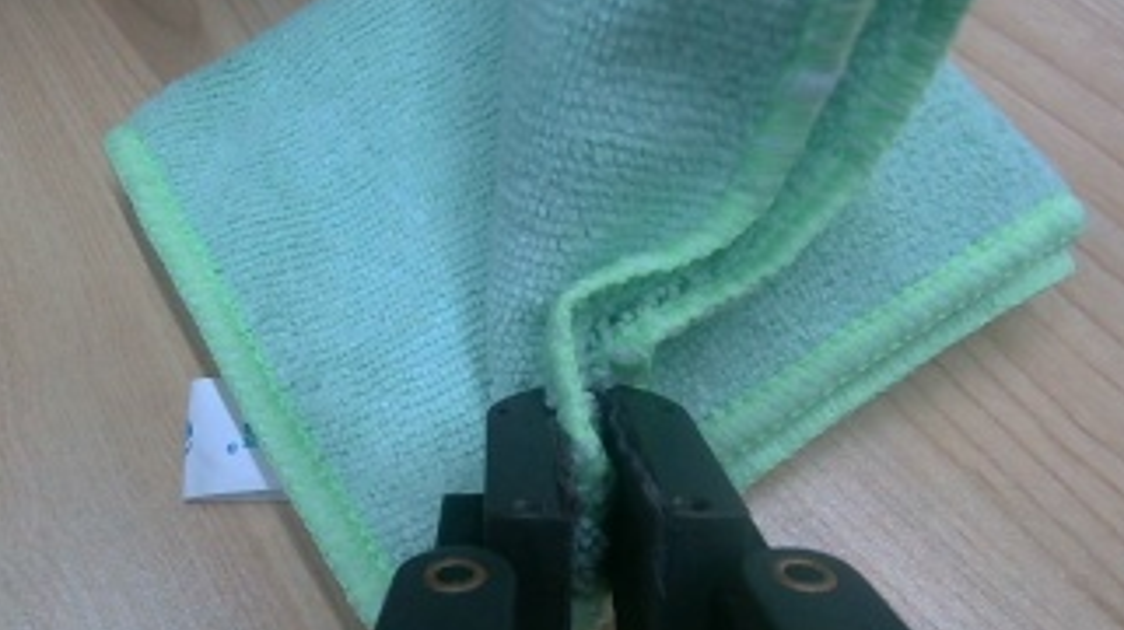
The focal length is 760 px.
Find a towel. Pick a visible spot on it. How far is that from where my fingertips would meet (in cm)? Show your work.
Where the fingertips would meet: at (573, 453), depth ≈ 11.2 cm
Towel: at (512, 190), depth ≈ 9.5 cm
Ahead = object depth - fingertip depth = 9.5 - 11.2 = -1.7 cm
Right of the fingertips ≈ -0.9 cm
Down from the fingertips ≈ -3.4 cm
Straight-line distance = sqrt(ahead^2 + right^2 + down^2) = sqrt((-1.7)^2 + (-0.9)^2 + (-3.4)^2) = 3.9 cm
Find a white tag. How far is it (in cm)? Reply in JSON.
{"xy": [229, 470], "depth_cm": 12.5}
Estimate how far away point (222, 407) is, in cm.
13.1
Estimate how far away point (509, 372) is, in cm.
9.8
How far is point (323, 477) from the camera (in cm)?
10.2
